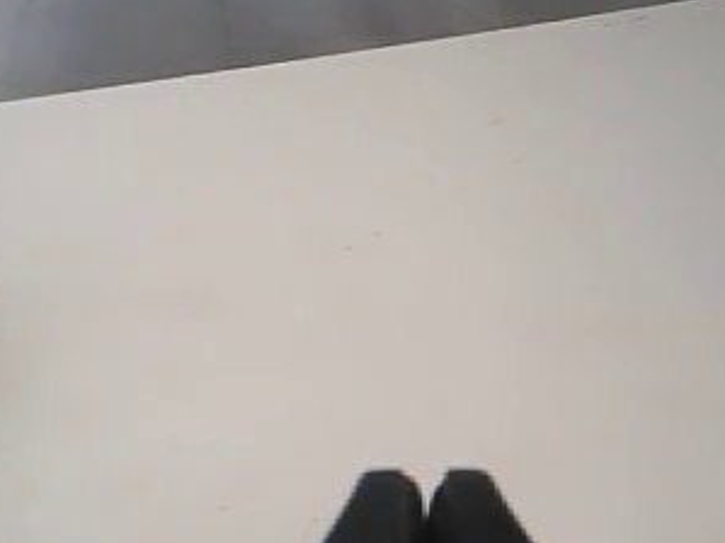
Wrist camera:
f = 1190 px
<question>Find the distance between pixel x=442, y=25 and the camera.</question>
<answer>Its depth is about 817 mm.</answer>
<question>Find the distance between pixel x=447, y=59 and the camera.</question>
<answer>Its depth is about 663 mm.</answer>
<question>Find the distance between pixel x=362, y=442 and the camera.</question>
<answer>Its depth is about 408 mm.</answer>
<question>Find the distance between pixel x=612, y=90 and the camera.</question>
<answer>Its depth is about 601 mm.</answer>
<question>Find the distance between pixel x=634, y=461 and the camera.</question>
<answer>Its depth is about 379 mm.</answer>
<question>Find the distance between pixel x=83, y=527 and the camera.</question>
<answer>Its depth is about 395 mm.</answer>
